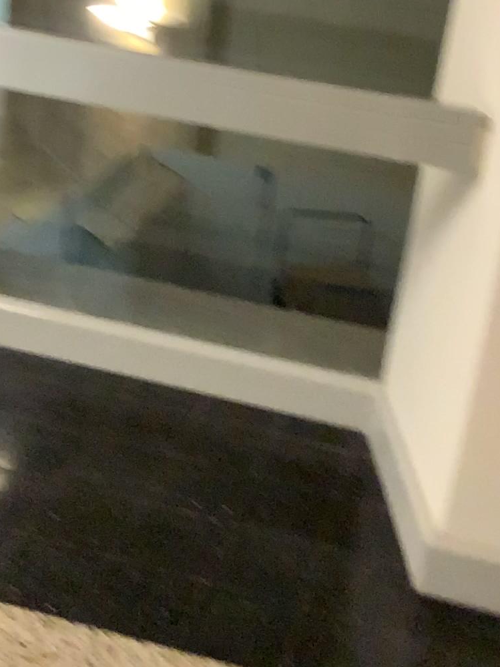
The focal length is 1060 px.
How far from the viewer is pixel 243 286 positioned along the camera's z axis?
300 cm

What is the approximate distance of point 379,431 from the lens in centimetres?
260

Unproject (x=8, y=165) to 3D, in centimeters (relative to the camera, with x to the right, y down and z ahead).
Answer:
(-64, -44, 278)

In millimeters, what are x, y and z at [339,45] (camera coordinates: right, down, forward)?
(209, -671, 2438)

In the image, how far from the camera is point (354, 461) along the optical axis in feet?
8.64

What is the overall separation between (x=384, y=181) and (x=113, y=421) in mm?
901

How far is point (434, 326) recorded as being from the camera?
229 centimetres

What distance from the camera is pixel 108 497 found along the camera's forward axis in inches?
94.0

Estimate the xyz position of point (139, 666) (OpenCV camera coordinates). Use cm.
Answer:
(-20, 59, 195)

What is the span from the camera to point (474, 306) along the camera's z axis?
1999mm

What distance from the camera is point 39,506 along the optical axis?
2.32 m

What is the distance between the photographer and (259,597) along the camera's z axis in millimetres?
2153

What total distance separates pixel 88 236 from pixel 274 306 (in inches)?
25.0

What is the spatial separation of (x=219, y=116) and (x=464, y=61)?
50 cm

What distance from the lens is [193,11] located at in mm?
2492
